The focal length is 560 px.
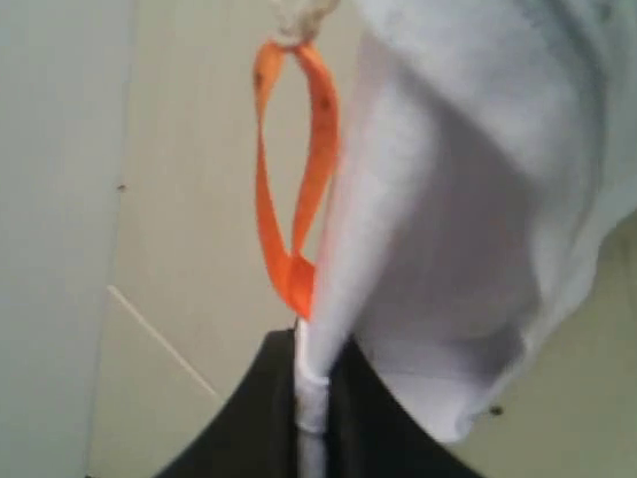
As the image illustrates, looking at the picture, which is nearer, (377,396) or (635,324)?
(377,396)

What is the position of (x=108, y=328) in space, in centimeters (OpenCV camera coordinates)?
(-22.8, 9.6, 61.2)

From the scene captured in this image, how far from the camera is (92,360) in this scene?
0.633m

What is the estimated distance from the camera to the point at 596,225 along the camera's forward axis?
10.33 inches

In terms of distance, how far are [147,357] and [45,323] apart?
0.103 meters

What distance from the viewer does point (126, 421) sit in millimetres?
644

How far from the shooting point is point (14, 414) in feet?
1.857

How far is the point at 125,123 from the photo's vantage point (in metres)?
0.492

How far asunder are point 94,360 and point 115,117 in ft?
0.972

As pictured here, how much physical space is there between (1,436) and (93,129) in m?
0.330

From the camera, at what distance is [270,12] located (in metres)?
0.357

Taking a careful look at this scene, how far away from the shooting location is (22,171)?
0.431m

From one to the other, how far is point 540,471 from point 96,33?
421mm

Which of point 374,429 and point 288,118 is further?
point 288,118

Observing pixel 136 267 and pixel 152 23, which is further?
pixel 136 267

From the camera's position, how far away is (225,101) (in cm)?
40.6

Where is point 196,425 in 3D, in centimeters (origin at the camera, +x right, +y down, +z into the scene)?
(-11.8, 18.0, 55.2)

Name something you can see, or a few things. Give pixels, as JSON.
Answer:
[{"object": "white T-shirt", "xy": [478, 201]}]
